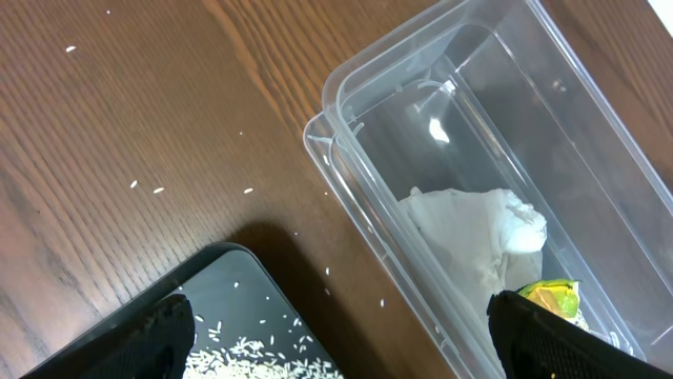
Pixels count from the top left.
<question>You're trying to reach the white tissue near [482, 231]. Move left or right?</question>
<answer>right</answer>
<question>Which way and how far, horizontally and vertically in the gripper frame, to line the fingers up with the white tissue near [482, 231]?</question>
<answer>right: 10.7 cm and down: 6.6 cm</answer>
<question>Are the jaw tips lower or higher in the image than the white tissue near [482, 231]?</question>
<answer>lower</answer>
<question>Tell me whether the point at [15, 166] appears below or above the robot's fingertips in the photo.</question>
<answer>above</answer>
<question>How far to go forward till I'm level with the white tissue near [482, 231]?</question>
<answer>around 14.3 cm</answer>
